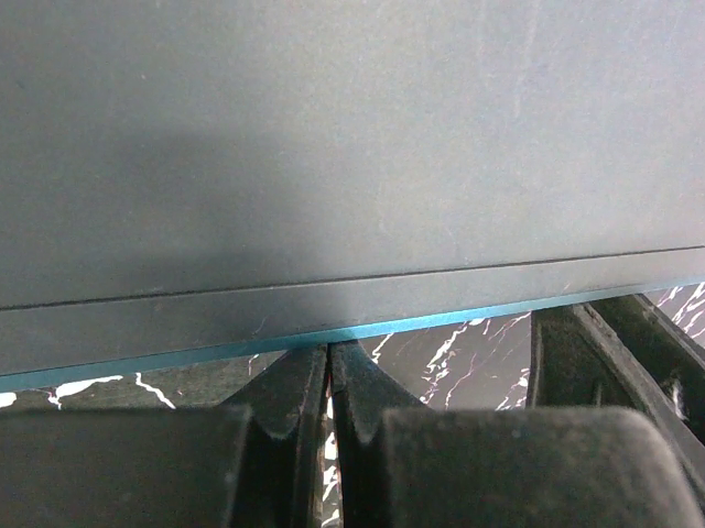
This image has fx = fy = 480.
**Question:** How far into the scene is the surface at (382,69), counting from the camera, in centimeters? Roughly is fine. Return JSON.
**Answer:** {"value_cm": 8}

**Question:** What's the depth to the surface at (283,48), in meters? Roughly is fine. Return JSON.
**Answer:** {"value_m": 0.07}

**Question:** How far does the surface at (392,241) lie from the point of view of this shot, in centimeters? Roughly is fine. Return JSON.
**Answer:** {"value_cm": 10}

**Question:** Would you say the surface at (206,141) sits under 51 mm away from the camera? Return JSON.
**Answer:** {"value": false}

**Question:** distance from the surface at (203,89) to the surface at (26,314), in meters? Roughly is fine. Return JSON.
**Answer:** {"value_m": 0.05}

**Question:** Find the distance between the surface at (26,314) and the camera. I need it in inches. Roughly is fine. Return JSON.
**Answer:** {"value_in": 3}

